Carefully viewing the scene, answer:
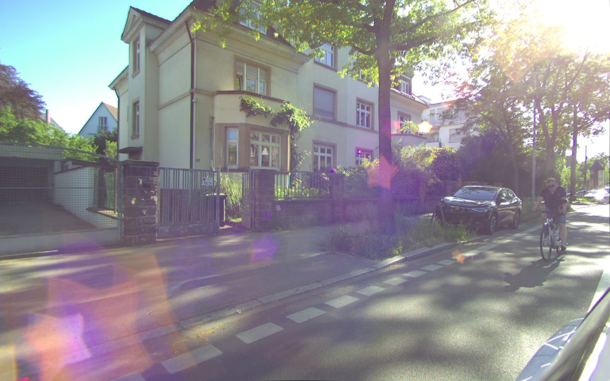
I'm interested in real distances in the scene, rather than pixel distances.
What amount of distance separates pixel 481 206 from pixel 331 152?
10.1 meters

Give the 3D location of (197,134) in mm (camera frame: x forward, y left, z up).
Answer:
(13175, 4304, 2094)

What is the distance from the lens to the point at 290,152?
1594cm

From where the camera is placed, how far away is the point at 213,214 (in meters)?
8.42

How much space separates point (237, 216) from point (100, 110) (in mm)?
53672

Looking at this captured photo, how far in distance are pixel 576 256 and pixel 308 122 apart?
12769 mm

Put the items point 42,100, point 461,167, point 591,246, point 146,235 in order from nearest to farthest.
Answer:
point 146,235
point 591,246
point 461,167
point 42,100

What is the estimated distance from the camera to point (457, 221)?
36.3 feet

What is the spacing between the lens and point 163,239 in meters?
7.59

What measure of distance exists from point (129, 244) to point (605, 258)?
33.8 ft

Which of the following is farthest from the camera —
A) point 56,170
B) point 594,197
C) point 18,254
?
point 594,197

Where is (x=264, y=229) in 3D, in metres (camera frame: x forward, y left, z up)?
(9.25, 1.06, -1.19)

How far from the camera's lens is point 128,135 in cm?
1780

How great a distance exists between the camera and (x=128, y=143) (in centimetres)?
1785

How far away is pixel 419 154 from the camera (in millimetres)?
21667

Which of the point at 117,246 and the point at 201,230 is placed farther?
the point at 201,230

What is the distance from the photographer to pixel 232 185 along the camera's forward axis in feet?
39.9

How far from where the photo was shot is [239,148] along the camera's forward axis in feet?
43.6

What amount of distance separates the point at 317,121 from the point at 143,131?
9223 millimetres

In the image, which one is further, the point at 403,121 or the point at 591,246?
the point at 403,121

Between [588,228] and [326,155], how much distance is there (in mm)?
12170

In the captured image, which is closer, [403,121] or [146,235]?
[146,235]

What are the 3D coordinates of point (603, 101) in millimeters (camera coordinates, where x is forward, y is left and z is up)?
(29959, -28734, 7817)
